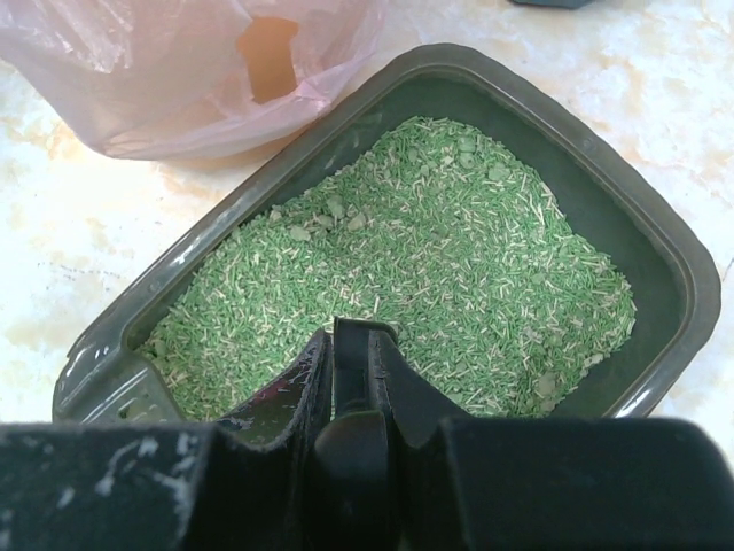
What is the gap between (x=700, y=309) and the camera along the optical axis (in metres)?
0.21

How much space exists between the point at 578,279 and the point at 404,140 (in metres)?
0.16

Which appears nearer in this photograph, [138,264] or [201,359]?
[201,359]

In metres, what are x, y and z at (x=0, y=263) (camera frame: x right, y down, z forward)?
(-0.288, -0.012, 0.349)

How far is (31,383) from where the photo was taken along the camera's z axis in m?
0.33

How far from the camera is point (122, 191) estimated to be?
1.170 ft

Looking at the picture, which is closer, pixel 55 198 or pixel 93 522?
pixel 93 522

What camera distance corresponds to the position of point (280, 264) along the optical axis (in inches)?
11.66

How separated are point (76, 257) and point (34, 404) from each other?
0.369 ft

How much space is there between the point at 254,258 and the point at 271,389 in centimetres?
21.0

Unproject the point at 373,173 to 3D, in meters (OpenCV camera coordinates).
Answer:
(0.005, -0.079, 0.340)

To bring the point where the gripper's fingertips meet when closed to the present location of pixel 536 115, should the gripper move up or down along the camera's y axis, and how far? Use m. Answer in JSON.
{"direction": "up", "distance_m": 0.106}

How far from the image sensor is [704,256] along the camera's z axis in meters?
0.21

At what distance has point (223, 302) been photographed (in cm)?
30.2

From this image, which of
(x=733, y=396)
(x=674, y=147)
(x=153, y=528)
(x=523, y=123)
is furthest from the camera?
(x=674, y=147)

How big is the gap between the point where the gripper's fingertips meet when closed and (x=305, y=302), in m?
0.14

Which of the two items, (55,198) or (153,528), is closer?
(153,528)

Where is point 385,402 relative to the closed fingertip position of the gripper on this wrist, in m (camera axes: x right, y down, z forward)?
(0.007, 0.004, -0.059)

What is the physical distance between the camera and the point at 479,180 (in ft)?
1.06

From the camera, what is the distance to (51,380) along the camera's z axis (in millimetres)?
330

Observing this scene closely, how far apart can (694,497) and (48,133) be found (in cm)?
46.4

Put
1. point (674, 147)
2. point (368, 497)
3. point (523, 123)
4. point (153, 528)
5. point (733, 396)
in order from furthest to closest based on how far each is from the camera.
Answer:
point (674, 147)
point (733, 396)
point (523, 123)
point (368, 497)
point (153, 528)

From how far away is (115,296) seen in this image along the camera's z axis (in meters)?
0.34

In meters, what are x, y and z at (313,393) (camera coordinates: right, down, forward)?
(-0.011, 0.024, 0.095)

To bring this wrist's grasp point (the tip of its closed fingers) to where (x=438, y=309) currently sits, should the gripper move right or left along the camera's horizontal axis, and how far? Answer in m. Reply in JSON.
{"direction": "right", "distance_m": 0.051}

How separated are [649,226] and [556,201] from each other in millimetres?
96

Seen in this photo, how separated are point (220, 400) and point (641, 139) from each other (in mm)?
373
